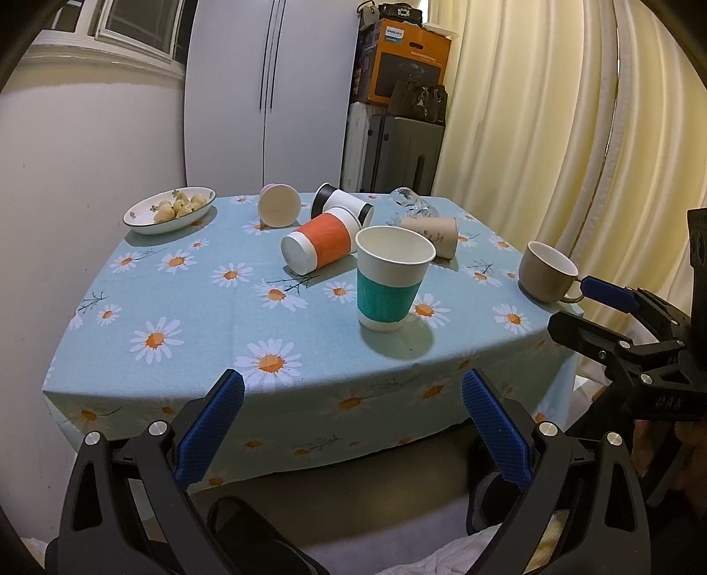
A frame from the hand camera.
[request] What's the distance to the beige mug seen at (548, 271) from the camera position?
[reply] 32.7 centimeters
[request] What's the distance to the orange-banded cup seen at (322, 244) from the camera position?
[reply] 32.5 centimeters
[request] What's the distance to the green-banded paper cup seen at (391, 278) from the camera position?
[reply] 23.3 centimeters
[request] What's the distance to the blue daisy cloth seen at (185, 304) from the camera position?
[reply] 27.5 centimeters
